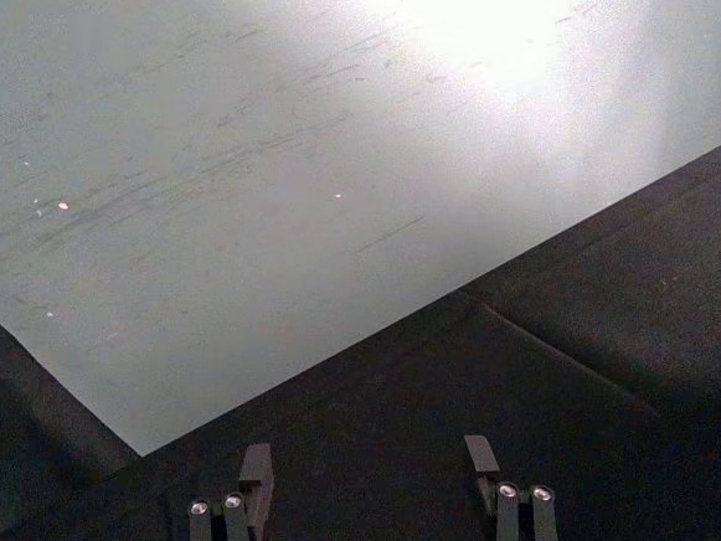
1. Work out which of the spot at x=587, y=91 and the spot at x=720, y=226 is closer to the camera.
That's the spot at x=720, y=226.
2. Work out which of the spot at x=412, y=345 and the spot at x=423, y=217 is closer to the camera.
That's the spot at x=412, y=345.
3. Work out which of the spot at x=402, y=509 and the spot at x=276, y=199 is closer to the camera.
That's the spot at x=402, y=509.
